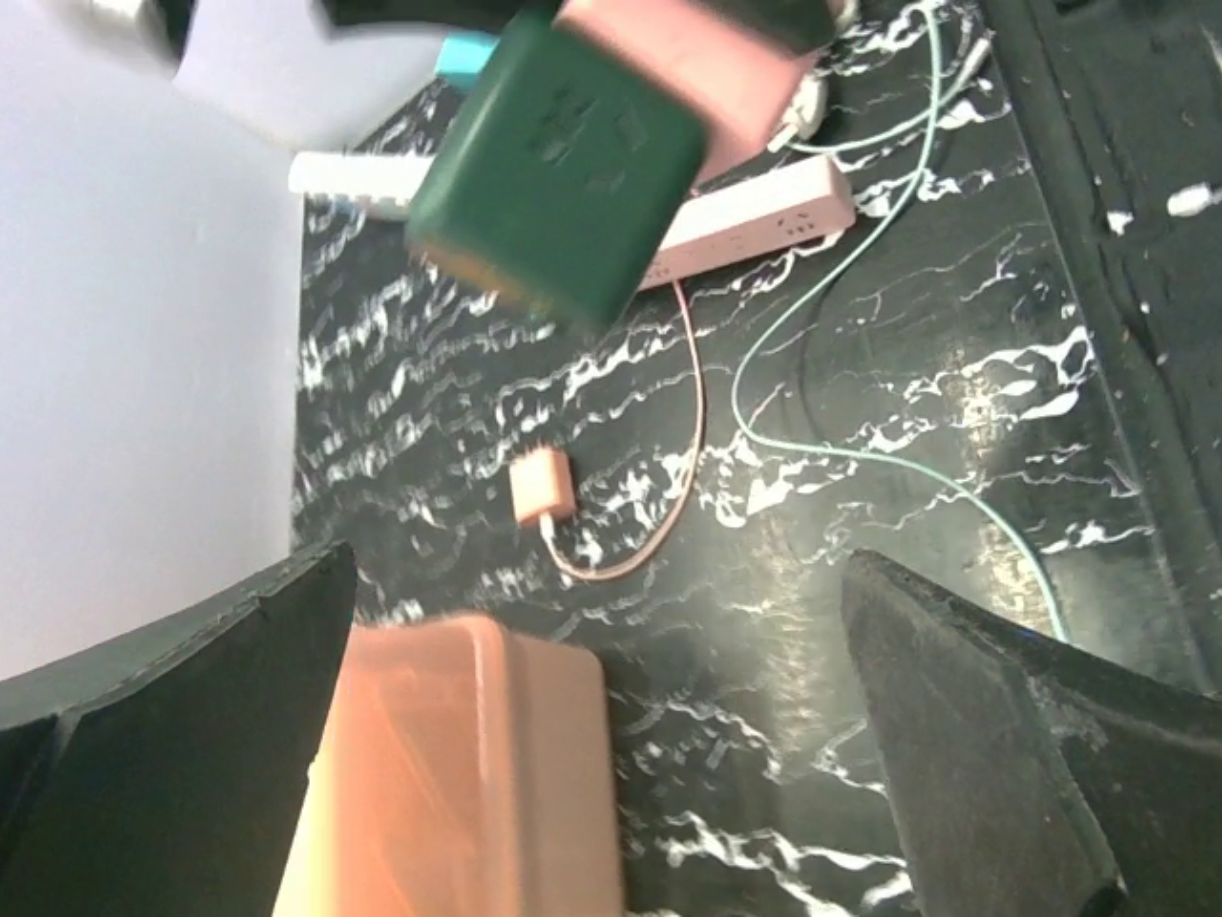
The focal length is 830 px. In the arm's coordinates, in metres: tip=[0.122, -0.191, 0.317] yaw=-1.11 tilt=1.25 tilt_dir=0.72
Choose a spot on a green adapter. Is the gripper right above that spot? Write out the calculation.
Green adapter: pixel (552, 191)
Going straight down, the gripper lands at: (1011, 651)
Error right in the picture ≈ -0.019 m
Error up in the picture ≈ 0.090 m
Picture right, in the arm's axes = (cos(yaw), sin(yaw)) = (cos(-1.11), sin(-1.11)) = (0.445, -0.896)
Picture up, in the arm's axes = (-sin(yaw), cos(yaw)) = (0.896, 0.445)
Move = error right × picture right + error up × picture up = -0.019 × (0.445, -0.896) + 0.090 × (0.896, 0.445) = (0.072, 0.057) m
New position = tip + move = (0.122, -0.191) + (0.072, 0.057) = (0.194, -0.134) m
Length of the move = √(0.072² + 0.057²) = 0.092 m
Lined up (within 0.02 m)? 0.092 ≥ 0.02, so no
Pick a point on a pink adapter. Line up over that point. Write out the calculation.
Pink adapter: pixel (709, 62)
Going straight down, the gripper lands at: (1011, 651)
Error right in the picture ≈ 0.014 m (measured in the arm's xy plane; from this camera angle, the point appears left of the landing spot)
Error up in the picture ≈ 0.122 m
Picture right, in the arm's axes = (cos(yaw), sin(yaw)) = (cos(-1.11), sin(-1.11)) = (0.445, -0.896)
Picture up, in the arm's axes = (-sin(yaw), cos(yaw)) = (0.896, 0.445)
Move = error right × picture right + error up × picture up = 0.014 × (0.445, -0.896) + 0.122 × (0.896, 0.445) = (0.116, 0.042) m
New position = tip + move = (0.122, -0.191) + (0.116, 0.042) = (0.238, -0.149) m
Length of the move = √(0.116² + 0.042²) = 0.123 m
Lined up before moving (within 0.02 m)? 0.123 ≥ 0.02, so no
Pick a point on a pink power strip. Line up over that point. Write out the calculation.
Pink power strip: pixel (787, 205)
Going straight down, the gripper lands at: (1011, 651)
Error right in the picture ≈ -0.076 m
Error up in the picture ≈ 0.247 m
Picture right, in the arm's axes = (cos(yaw), sin(yaw)) = (cos(-1.11), sin(-1.11)) = (0.445, -0.896)
Picture up, in the arm's axes = (-sin(yaw), cos(yaw)) = (0.896, 0.445)
Move = error right × picture right + error up × picture up = -0.076 × (0.445, -0.896) + 0.247 × (0.896, 0.445) = (0.187, 0.178) m
New position = tip + move = (0.122, -0.191) + (0.187, 0.178) = (0.309, -0.013) m
Length of the move = √(0.187² + 0.178²) = 0.258 m
Lined up before moving (within 0.02 m)? 0.258 ≥ 0.02, so no
